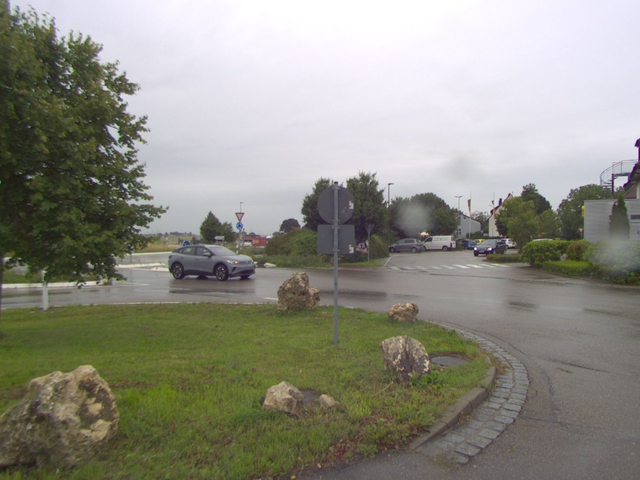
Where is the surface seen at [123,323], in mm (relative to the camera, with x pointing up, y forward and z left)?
(-1701, 9419, 4152)

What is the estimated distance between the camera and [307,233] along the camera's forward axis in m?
35.9

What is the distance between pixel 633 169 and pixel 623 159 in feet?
3.77

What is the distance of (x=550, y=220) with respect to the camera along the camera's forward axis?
4858 centimetres

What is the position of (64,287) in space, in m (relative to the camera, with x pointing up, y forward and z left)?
(-1.93, 19.09, 10.89)

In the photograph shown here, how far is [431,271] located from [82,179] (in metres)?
18.4

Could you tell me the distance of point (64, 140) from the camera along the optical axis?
7.10m

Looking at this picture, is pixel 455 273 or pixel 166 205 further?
pixel 455 273

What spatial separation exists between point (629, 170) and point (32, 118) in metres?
42.5

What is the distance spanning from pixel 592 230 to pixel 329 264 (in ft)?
59.7

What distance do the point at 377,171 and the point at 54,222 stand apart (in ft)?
88.8

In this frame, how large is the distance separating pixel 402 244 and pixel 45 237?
144 feet

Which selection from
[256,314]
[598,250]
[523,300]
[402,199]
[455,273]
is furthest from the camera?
[402,199]

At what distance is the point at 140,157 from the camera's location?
28.0 ft

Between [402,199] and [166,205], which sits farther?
[402,199]

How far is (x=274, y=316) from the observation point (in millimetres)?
10364

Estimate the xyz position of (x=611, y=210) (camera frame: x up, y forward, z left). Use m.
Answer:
(1.90, 29.25, -19.48)

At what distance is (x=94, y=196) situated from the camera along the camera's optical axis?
8431 millimetres

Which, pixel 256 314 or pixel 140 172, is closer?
pixel 140 172

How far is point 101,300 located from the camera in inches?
573

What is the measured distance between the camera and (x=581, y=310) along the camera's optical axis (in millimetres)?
10299

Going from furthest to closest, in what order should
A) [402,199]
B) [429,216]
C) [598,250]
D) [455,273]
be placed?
[429,216], [402,199], [455,273], [598,250]

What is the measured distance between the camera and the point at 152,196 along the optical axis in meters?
8.66
